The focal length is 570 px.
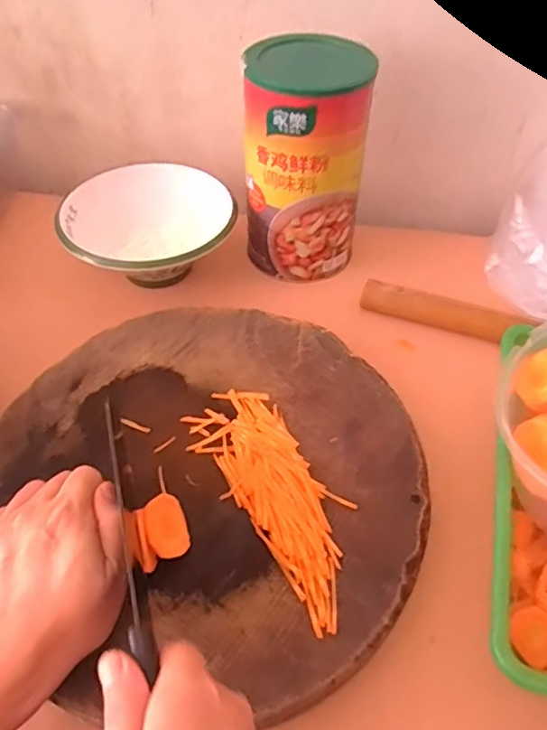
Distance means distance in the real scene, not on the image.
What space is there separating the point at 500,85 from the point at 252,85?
0.981ft

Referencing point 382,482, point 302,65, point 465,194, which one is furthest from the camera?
point 465,194

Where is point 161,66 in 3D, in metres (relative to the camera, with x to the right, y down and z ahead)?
(-0.130, -0.344, 0.652)

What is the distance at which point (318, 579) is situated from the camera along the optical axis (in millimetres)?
392

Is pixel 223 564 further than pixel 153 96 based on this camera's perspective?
No

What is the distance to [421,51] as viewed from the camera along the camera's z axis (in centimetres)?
61.5

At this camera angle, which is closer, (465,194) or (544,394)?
(544,394)

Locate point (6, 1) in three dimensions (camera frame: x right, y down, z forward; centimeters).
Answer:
(-29.9, -40.8, 63.5)

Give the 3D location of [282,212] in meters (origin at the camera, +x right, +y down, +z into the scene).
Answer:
(0.010, -0.160, 0.594)

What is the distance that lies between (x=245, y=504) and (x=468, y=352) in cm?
30.5

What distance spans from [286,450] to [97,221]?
1.198 feet

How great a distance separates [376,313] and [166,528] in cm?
34.0

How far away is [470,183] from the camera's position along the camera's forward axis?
725mm

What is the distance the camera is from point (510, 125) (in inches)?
26.10

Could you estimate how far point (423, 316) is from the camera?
2.017 feet

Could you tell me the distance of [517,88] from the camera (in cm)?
63.3

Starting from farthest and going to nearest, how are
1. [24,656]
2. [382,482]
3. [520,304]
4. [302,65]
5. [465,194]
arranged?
1. [465,194]
2. [520,304]
3. [302,65]
4. [382,482]
5. [24,656]

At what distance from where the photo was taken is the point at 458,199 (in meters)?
0.74

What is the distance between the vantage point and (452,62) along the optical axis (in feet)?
2.05

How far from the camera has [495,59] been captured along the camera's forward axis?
617 millimetres

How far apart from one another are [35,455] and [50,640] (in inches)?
6.76

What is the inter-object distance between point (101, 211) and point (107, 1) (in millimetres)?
224

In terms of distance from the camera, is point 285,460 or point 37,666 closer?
point 37,666
